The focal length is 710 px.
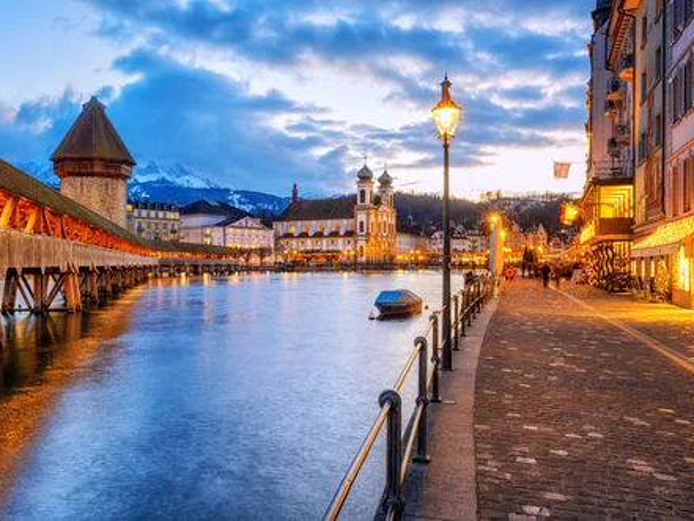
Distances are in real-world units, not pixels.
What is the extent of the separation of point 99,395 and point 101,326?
16.0 metres

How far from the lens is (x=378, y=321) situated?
3252 cm

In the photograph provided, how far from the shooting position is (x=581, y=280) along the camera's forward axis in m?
62.2

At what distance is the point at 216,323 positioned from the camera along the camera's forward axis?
3185cm

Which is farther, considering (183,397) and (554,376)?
(183,397)

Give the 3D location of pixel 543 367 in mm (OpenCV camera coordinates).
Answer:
(3471, 1897, 12823)

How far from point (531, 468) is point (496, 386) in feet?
13.9

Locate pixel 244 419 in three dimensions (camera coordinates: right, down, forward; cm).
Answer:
(-181, 282, 1244)

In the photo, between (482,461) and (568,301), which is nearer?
(482,461)

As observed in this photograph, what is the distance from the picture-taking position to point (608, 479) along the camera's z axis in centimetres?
642

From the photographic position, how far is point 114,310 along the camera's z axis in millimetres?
38560

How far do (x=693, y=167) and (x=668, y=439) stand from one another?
21.3 meters

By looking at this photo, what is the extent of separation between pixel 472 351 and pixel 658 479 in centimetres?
812

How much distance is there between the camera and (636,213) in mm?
39090

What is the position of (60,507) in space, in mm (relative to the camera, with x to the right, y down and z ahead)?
(-3299, 2849, 7952)

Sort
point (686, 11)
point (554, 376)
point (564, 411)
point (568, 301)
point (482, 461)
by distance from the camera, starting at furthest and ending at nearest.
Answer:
point (568, 301), point (686, 11), point (554, 376), point (564, 411), point (482, 461)

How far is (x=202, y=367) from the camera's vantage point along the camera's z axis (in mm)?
18850

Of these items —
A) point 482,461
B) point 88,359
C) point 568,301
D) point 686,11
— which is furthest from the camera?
point 568,301

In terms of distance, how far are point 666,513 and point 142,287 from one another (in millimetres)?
68429

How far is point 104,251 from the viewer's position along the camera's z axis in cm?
4488

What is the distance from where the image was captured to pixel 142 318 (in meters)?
34.0

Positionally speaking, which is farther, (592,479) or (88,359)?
(88,359)

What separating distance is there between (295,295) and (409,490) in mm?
50367
